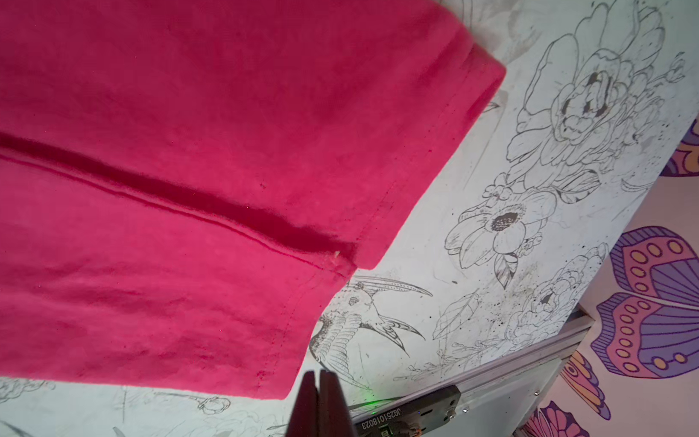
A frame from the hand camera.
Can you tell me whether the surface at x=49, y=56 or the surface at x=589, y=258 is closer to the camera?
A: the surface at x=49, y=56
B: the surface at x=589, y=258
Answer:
A
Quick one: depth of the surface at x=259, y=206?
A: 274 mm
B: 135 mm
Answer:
B
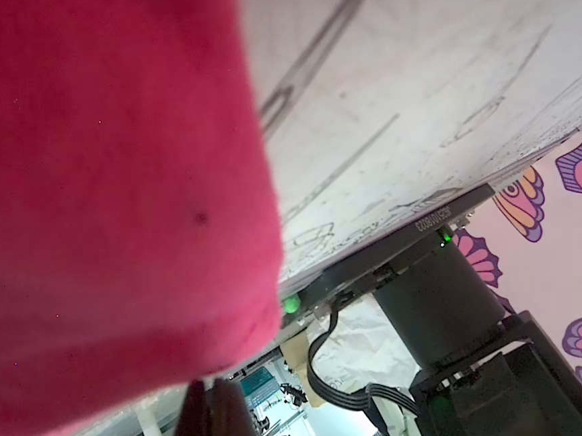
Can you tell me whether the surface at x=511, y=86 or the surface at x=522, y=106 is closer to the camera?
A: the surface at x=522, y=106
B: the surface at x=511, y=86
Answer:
B
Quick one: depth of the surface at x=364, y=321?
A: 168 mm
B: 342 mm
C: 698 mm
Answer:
C
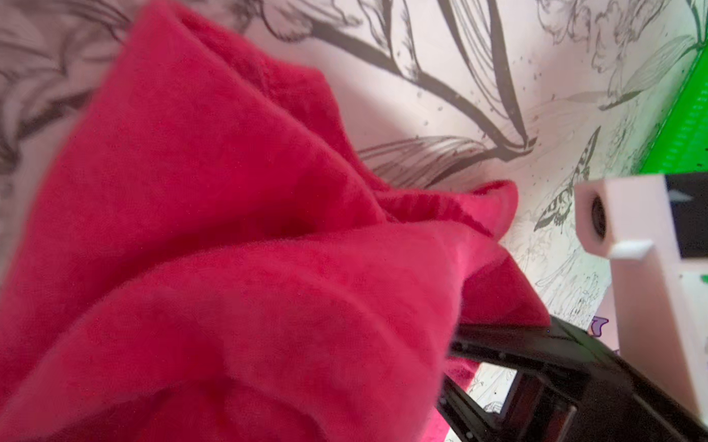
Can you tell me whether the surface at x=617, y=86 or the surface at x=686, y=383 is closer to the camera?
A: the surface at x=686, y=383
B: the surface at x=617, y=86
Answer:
A
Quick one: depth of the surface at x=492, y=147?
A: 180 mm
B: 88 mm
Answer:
A
